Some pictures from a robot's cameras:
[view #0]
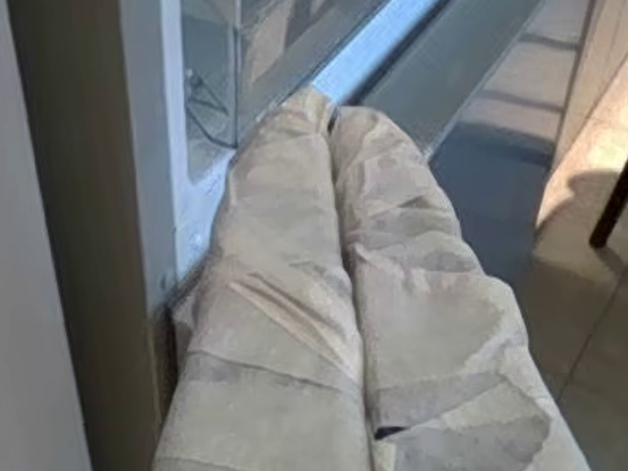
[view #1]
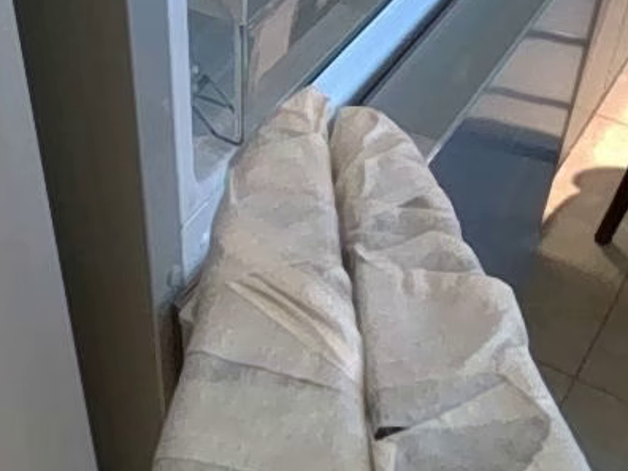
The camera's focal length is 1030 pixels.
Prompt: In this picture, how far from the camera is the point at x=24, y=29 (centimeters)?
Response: 41.5 cm

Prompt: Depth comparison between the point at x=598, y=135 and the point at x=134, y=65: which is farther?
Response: the point at x=598, y=135

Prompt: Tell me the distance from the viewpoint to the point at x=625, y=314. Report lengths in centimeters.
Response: 154.8 cm

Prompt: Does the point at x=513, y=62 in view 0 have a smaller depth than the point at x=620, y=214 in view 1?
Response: yes

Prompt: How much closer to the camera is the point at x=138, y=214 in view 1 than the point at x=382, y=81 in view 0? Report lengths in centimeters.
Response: 19.6 cm

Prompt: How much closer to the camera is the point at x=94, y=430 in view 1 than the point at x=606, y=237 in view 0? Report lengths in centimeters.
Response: 102.9 cm

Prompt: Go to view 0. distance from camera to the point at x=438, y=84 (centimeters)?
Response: 68.1 cm

